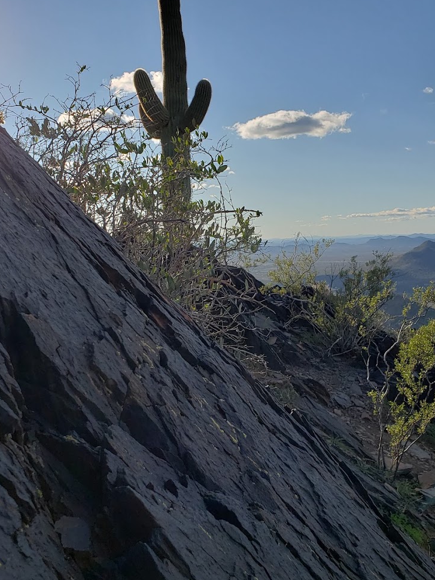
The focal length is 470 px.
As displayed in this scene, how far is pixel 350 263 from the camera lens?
51.0 ft

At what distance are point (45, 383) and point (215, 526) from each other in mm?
1168

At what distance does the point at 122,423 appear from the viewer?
8.91ft

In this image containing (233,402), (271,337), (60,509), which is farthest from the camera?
(271,337)

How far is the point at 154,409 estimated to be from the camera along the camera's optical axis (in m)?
2.94

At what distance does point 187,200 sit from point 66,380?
532 centimetres

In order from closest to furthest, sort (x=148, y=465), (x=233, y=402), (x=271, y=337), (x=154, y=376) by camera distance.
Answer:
(x=148, y=465), (x=154, y=376), (x=233, y=402), (x=271, y=337)

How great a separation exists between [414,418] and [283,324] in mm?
6830

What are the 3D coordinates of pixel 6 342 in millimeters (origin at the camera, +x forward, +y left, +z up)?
(2433, 1106, -275)

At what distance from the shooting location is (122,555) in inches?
84.0

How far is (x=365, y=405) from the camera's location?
10.3 m

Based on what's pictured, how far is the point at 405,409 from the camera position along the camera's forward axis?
10250 mm

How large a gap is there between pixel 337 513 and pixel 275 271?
35.4 ft

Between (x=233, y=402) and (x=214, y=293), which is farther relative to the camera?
(x=214, y=293)

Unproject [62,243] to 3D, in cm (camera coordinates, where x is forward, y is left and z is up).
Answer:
(351, 119, 36)

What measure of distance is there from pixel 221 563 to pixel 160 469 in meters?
0.54

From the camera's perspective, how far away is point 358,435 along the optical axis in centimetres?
909

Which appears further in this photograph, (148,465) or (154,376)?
(154,376)

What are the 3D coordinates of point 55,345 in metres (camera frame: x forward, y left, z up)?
(2.61, 0.90, -0.31)

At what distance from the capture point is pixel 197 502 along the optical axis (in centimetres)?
267

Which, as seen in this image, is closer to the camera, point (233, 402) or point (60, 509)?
point (60, 509)

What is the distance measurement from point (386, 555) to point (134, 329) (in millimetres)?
2723

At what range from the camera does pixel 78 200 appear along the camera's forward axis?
6.75 metres
